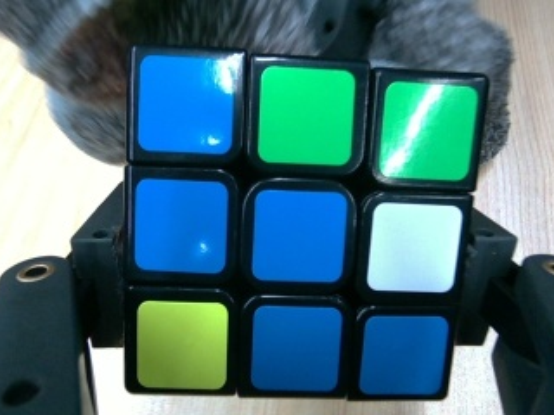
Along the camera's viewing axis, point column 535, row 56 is 0.21 m out.
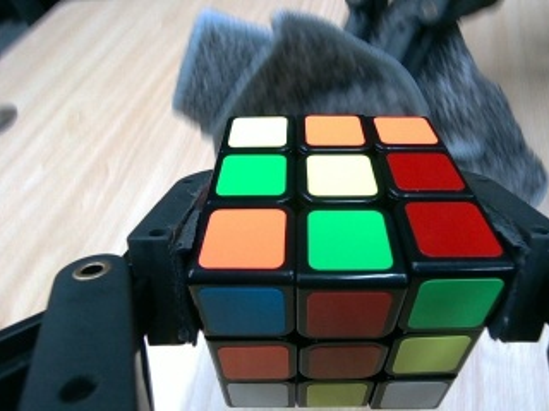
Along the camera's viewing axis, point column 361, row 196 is 0.08 m out.
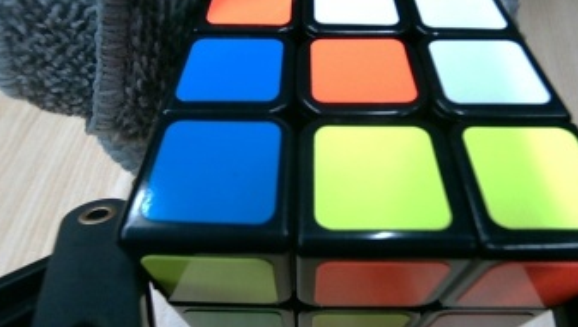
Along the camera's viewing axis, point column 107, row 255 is 0.07 m out.
